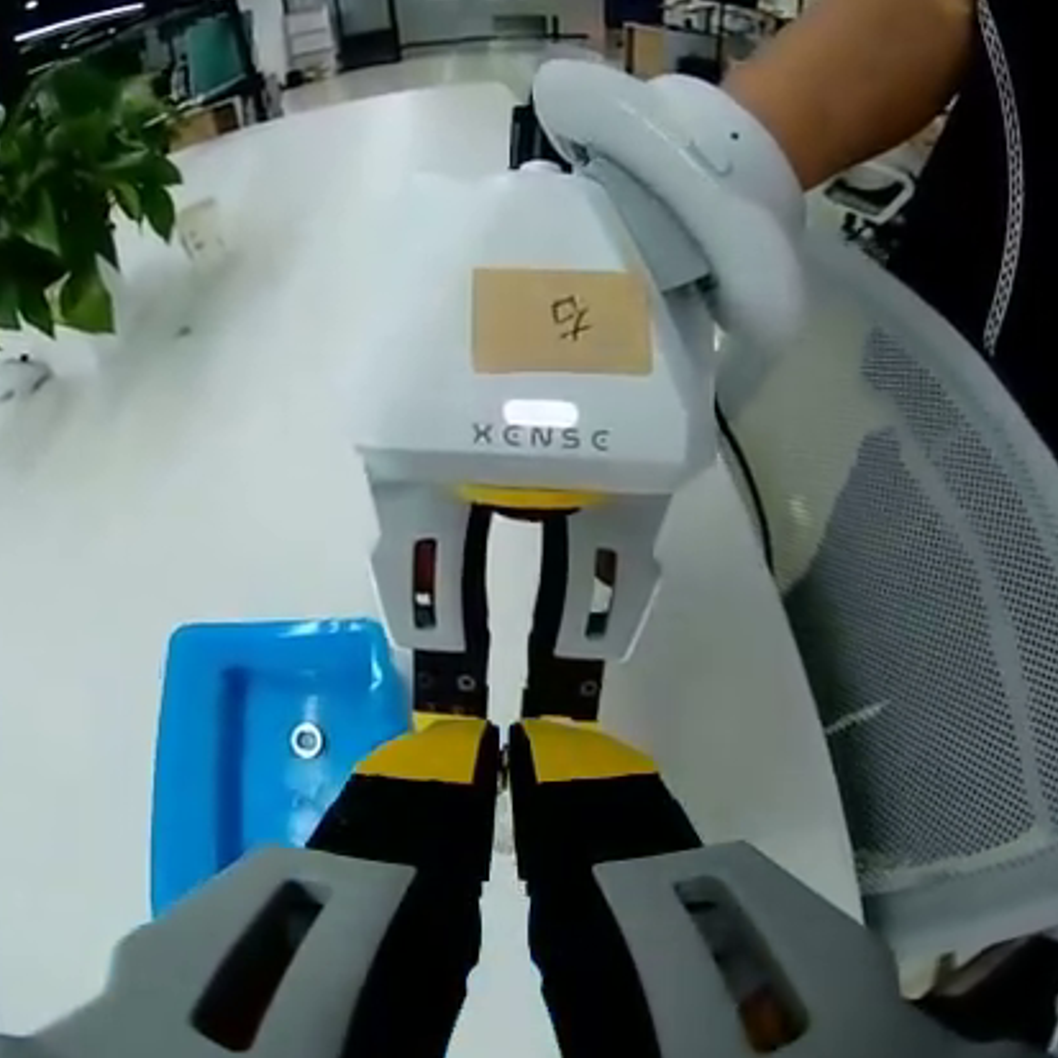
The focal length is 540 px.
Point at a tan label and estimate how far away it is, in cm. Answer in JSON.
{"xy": [536, 318], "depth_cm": 7.5}
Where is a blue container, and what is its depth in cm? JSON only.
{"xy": [275, 705], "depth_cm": 26.4}
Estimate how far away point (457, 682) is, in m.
0.154
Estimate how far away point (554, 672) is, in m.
0.152
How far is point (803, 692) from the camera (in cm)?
25.4
